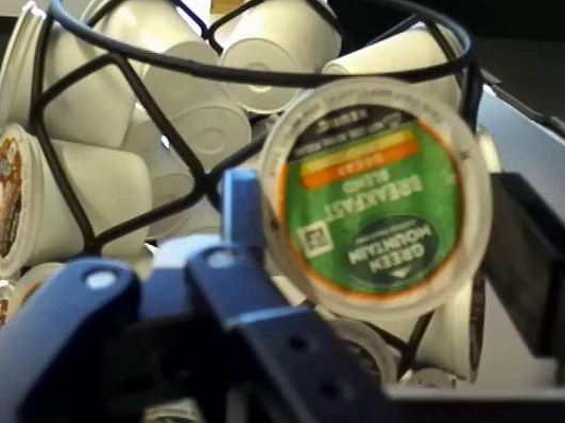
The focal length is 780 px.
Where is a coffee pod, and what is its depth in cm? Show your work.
Position in the image: (381, 177)
Opposite edges: (357, 75), (397, 318)
Size in the image = sqrt((397 - 357)**2 + (318 - 75)**2) = 246 px
Physical size ~ 5.0 cm
Distance = focal length * physical size / size in the image = 780 * 5.0 / 246 = 15.9 cm
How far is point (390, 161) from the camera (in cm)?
16.1
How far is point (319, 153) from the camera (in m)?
0.160
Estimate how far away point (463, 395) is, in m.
0.097
